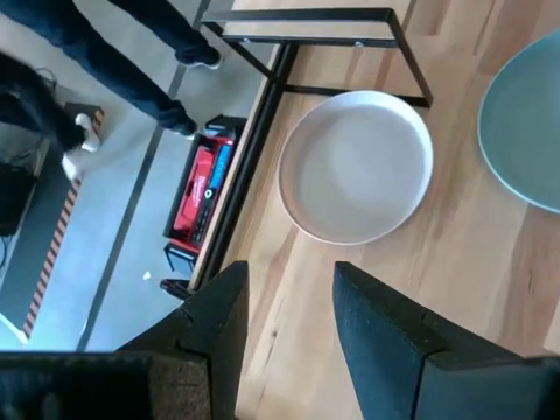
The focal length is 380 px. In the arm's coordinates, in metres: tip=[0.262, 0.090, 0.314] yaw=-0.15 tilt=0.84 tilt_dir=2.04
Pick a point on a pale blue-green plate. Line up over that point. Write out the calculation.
Pale blue-green plate: at (555, 112)
Spot straight below the gripper: (451, 314)
Gap right in the image ≈ 0.119 m
Gap up in the image ≈ 0.184 m
Image right, in the arm's axes = (cos(yaw), sin(yaw)) = (cos(-0.15), sin(-0.15)) = (0.989, -0.149)
Image up, in the arm's axes = (-sin(yaw), cos(yaw)) = (0.149, 0.989)
Move = gap right * image right + gap up * image up = 0.119 * (0.989, -0.149) + 0.184 * (0.149, 0.989) = (0.145, 0.164) m
Target = tip + move = (0.262, 0.090) + (0.145, 0.164) = (0.407, 0.254) m
Distance to move = sqrt(0.145^2 + 0.164^2) = 0.219 m
Already lined up (within 0.02 m)? 0.219 >= 0.02, so no
